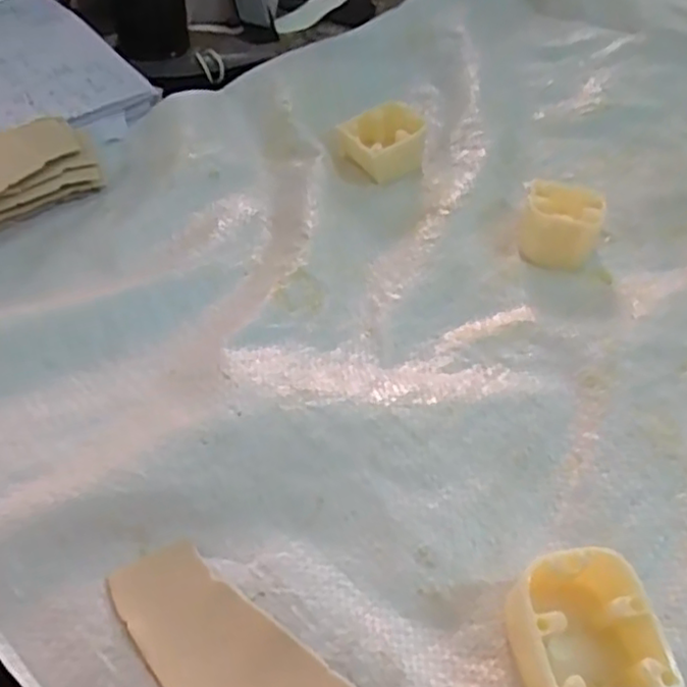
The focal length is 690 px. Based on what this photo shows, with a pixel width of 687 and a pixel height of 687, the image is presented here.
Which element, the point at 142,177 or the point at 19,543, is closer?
the point at 19,543

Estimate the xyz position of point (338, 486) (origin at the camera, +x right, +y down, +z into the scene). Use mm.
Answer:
(-2, 66, 320)

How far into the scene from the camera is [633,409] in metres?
0.359

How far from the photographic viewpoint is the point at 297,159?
0.511 m

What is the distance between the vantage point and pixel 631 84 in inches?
24.74

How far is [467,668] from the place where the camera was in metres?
0.277

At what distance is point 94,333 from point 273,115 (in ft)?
0.829

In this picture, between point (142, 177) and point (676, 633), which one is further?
point (142, 177)

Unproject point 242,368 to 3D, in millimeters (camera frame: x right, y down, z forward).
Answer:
(-52, 13, 354)

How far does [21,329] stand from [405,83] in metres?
0.403

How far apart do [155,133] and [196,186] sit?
0.067 m

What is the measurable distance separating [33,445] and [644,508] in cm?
29.0

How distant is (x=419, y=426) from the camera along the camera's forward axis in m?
0.339

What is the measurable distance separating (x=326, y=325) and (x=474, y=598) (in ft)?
0.554

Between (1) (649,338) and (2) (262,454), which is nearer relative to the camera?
(2) (262,454)

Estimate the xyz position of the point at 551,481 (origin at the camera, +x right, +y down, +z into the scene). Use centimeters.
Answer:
(10.1, 6.7, 33.5)

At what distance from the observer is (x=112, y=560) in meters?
0.295

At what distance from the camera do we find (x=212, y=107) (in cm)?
54.7

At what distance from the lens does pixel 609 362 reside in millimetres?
381

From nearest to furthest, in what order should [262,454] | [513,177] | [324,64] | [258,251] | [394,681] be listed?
1. [394,681]
2. [262,454]
3. [258,251]
4. [513,177]
5. [324,64]

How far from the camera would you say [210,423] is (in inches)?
12.88

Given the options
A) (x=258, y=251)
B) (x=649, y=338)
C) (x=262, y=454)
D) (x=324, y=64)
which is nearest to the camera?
(x=262, y=454)

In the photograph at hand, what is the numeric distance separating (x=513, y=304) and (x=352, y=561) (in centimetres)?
20.0
